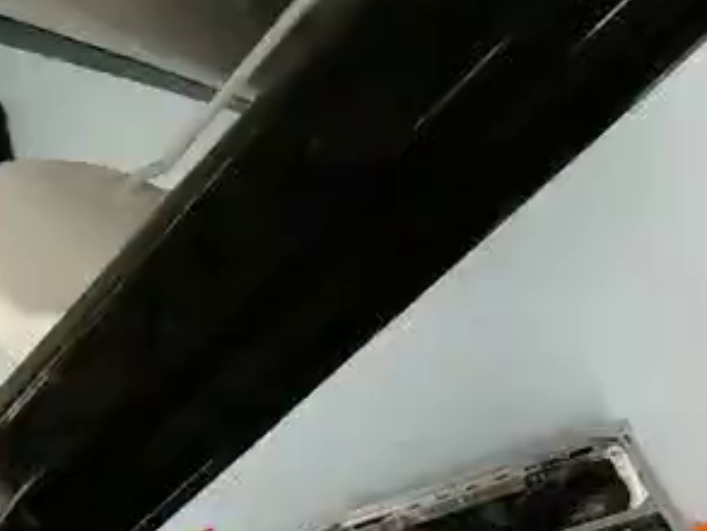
Q: Of the spot at pixel (x=635, y=336) and the spot at pixel (x=259, y=491), which has the smaller depth?
A: spot at pixel (x=635, y=336)
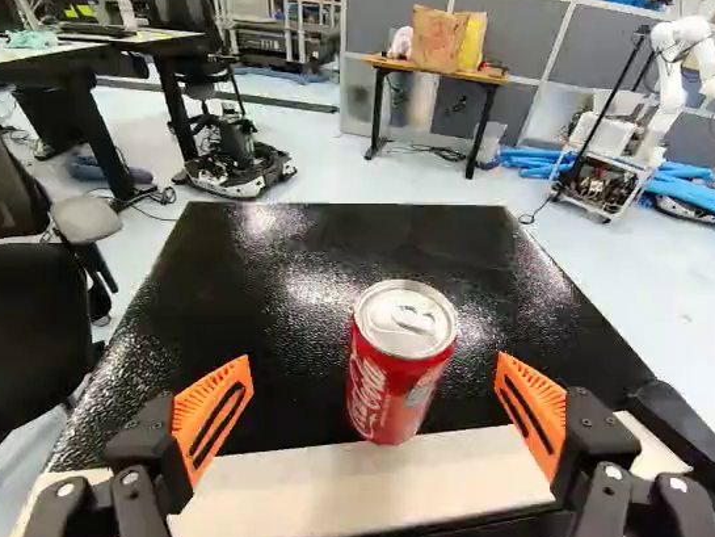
Q: Of the spot at pixel (x=15, y=307) and the spot at pixel (x=518, y=7), which has the smaller depth?
A: spot at pixel (x=15, y=307)
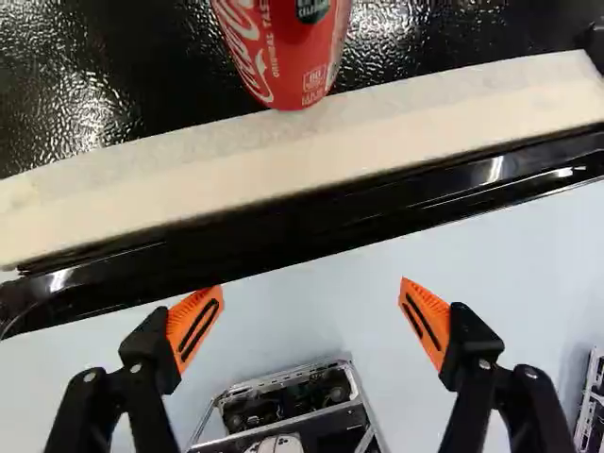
Q: Of the spot at pixel (x=556, y=242) and the spot at pixel (x=191, y=343), which has the smaller depth?
A: spot at pixel (x=191, y=343)
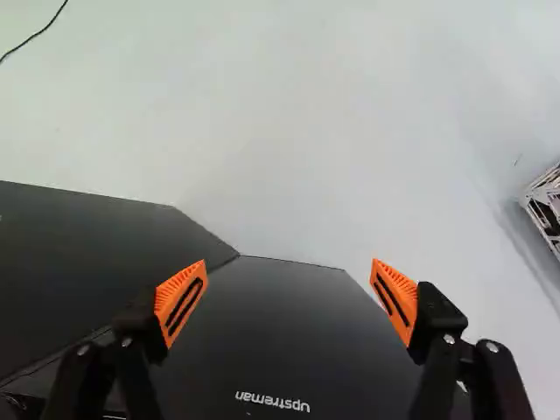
Q: Of the spot at pixel (x=282, y=288) and the spot at pixel (x=517, y=117), which has the smaller depth?
A: spot at pixel (x=282, y=288)
